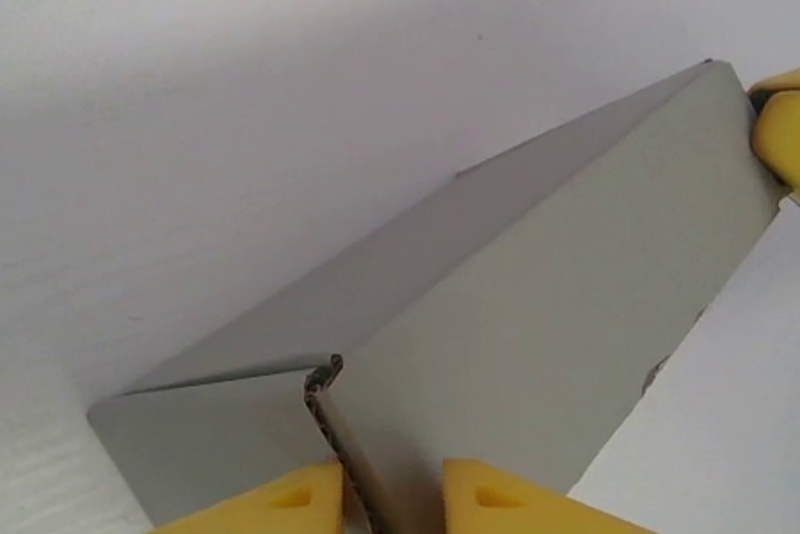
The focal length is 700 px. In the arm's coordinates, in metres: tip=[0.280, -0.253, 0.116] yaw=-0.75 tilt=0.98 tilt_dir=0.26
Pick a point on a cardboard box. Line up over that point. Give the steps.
Cardboard box: pixel (496, 326)
Spot straight below the gripper: (381, 500)
Gap right in the image ≈ 0.018 m
Gap up in the image ≈ 0.025 m
Image right, in the arm's axes = (cos(yaw), sin(yaw)) = (cos(-0.75), sin(-0.75)) = (0.732, -0.682)
Image up, in the arm's axes = (-sin(yaw), cos(yaw)) = (0.682, 0.732)
Move = gap right · image right + gap up · image up = 0.018 · (0.732, -0.682) + 0.025 · (0.682, 0.732) = (0.030, 0.006) m
New position = tip + move = (0.280, -0.253) + (0.030, 0.006) = (0.310, -0.247) m
Length of the move = √(0.030² + 0.006²) = 0.031 m
Lined up to begin with (within 0.02 m)? 0.031 ≥ 0.02, so no
